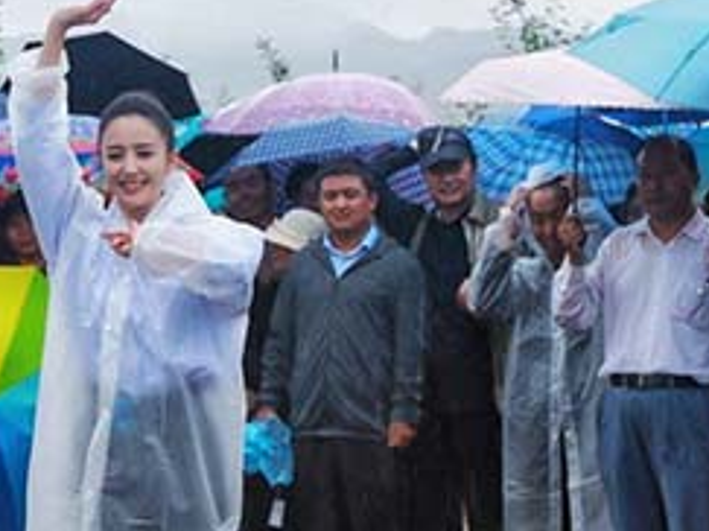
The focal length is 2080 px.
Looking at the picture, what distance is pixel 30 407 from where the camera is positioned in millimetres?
7818

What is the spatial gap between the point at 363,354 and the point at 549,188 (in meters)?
0.99

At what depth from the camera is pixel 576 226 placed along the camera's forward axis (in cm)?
751

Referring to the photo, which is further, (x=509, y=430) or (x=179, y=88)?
(x=179, y=88)

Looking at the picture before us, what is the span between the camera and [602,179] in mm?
8086

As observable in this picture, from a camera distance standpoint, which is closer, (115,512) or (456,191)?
(115,512)

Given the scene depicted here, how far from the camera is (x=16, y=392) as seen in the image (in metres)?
7.82

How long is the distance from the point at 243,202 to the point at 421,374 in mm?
1356

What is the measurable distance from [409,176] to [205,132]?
920 mm

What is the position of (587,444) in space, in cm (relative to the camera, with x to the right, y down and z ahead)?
(87, 67, 773)

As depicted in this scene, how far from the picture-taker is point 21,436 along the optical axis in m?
7.79

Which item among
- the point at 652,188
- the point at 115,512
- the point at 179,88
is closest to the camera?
the point at 115,512

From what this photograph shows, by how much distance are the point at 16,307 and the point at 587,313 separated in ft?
7.10

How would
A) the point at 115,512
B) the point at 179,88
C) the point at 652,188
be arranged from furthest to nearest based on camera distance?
1. the point at 179,88
2. the point at 652,188
3. the point at 115,512

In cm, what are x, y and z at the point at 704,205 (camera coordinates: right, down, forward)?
(131, -22, 773)

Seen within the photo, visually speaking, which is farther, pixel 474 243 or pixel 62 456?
pixel 474 243

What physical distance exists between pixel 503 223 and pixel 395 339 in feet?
2.25

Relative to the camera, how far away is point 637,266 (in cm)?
725

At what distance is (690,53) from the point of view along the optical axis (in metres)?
6.87

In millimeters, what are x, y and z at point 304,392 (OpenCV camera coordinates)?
(-190, 490, 8120)

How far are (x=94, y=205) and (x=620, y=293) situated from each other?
2.42 meters

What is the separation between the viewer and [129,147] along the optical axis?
5.47 metres

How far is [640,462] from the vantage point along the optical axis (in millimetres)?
7211
